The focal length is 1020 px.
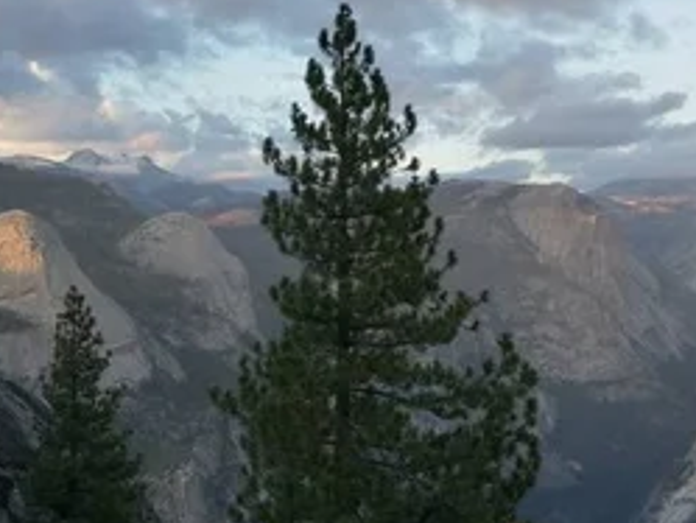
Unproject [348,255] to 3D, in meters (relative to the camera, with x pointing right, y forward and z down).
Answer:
(0.04, 23.66, -0.13)

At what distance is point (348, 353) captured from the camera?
23280 mm

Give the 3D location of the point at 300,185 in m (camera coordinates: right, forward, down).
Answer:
(-1.06, 23.93, -1.76)

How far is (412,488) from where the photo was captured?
2308 centimetres

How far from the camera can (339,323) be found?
23275 millimetres

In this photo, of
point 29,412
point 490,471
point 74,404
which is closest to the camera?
point 490,471

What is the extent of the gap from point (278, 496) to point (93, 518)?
1050 cm

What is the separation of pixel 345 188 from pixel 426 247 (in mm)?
2342

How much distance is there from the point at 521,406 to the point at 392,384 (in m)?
3.03

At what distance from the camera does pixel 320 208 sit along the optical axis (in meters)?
23.8

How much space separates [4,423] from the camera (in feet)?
129

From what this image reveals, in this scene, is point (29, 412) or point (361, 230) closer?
point (361, 230)

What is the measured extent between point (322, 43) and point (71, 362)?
49.0 feet

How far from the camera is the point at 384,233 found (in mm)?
23512

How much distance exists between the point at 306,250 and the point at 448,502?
6482 mm

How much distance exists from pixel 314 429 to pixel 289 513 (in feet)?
6.47

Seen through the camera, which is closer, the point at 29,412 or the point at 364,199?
the point at 364,199

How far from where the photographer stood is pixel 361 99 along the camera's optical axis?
24.0m

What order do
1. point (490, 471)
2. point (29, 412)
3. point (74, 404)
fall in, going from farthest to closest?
point (29, 412)
point (74, 404)
point (490, 471)

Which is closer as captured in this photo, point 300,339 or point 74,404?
point 300,339

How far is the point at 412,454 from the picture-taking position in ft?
75.6

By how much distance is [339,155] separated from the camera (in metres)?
24.0

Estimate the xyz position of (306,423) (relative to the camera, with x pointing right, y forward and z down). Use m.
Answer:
(-0.88, 22.93, 3.59)
